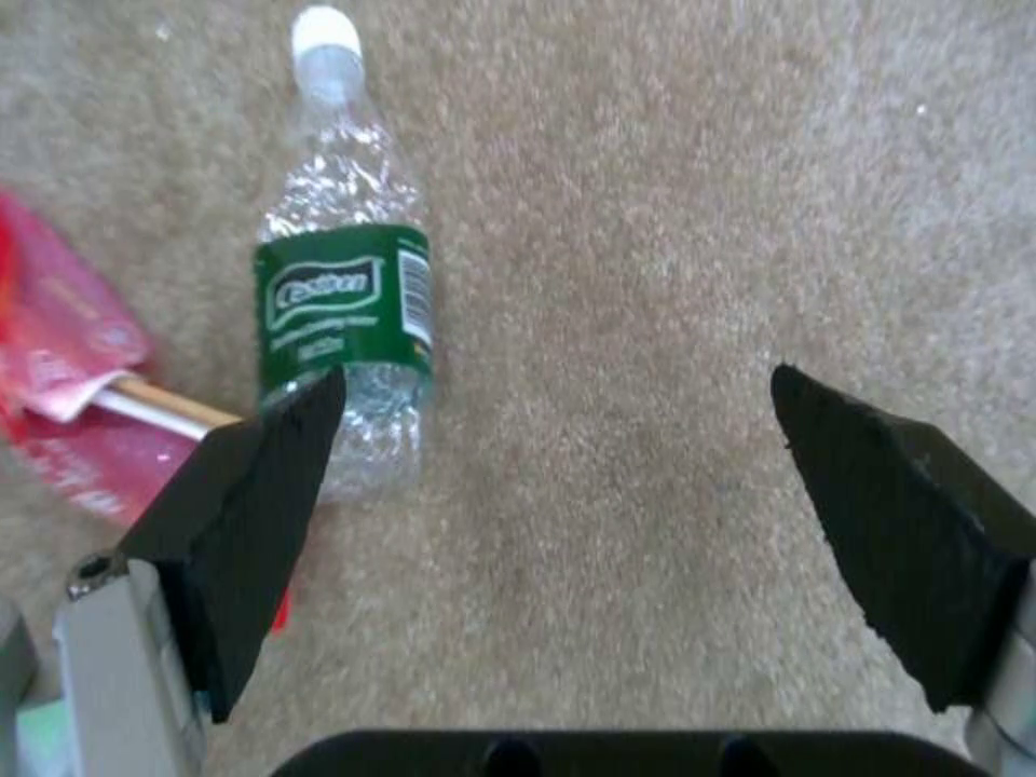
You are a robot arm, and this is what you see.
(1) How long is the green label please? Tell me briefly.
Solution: Physically, the green label is about 6.7 cm in length.
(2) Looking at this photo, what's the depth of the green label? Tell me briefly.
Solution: The camera is separated from the green label by 19.8 cm.
